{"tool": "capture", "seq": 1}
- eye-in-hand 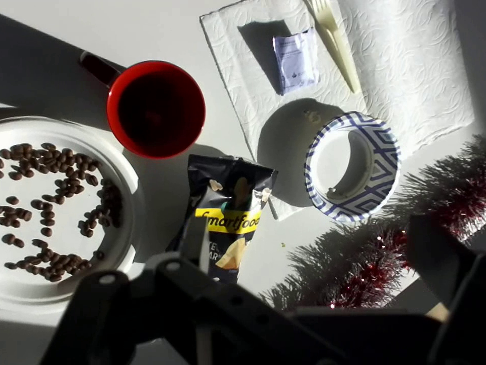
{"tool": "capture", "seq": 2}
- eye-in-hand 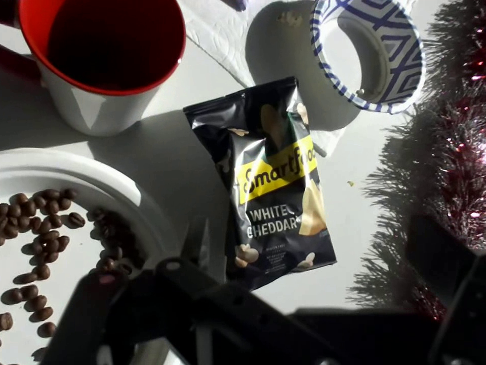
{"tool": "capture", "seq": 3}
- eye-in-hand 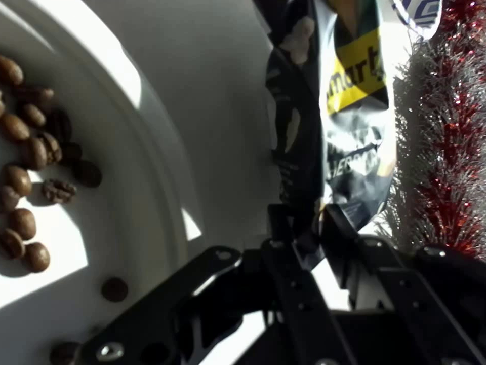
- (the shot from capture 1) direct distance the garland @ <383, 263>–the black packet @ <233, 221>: 0.254 m.
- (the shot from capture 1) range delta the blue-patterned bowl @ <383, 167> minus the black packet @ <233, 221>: 0.087 m.
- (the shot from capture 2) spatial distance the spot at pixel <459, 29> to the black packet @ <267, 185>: 0.397 m.
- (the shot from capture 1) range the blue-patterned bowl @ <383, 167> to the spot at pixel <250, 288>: 0.253 m.
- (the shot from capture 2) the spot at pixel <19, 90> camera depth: 0.279 m.
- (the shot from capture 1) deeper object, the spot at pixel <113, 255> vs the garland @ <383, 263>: The garland @ <383, 263>.
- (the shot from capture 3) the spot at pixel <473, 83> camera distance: 0.377 m.
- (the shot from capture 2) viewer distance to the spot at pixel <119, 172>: 0.278 m.
